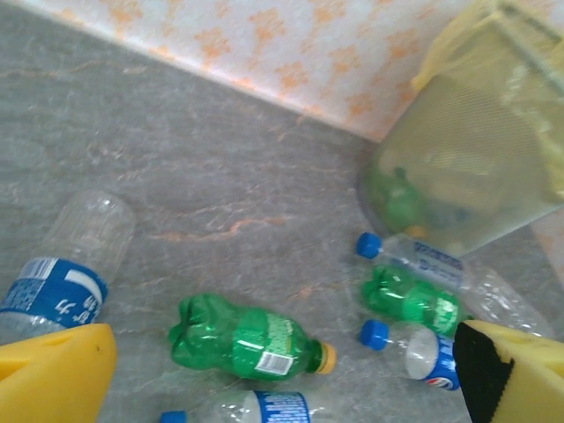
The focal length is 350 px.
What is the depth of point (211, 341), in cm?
27.3
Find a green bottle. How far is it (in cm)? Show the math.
Position in the image: (253, 343)
Edge pixels: (246, 377), (259, 308)
Apparent size = √((259 − 246)² + (377 − 308)²) = 70 px
True size ≈ 5.8 cm
Depth = focal length × true size ÷ apparent size = 350 × 5.8 ÷ 70 = 29.0 cm
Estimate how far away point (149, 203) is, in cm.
39.0
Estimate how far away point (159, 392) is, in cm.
29.0
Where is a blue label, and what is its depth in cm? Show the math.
Position in the image: (57, 290)
Edge pixels: (49, 319), (62, 259)
Apparent size = √((62 − 49)² + (319 − 259)²) = 61 px
True size ≈ 4.4 cm
Depth = focal length × true size ÷ apparent size = 350 × 4.4 ÷ 61 = 25.2 cm
